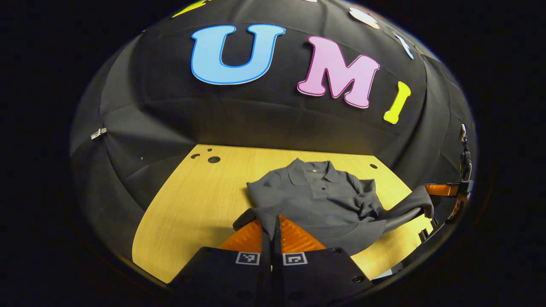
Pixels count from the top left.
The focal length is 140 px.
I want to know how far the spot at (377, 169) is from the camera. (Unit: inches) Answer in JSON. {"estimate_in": 24.5}
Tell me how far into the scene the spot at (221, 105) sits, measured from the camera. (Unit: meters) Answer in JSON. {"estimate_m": 0.472}
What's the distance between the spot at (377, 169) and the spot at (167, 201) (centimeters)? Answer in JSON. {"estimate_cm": 99.6}
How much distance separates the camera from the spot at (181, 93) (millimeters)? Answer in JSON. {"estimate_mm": 391}
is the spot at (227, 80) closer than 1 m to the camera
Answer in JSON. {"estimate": true}
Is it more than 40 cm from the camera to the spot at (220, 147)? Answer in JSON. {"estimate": true}
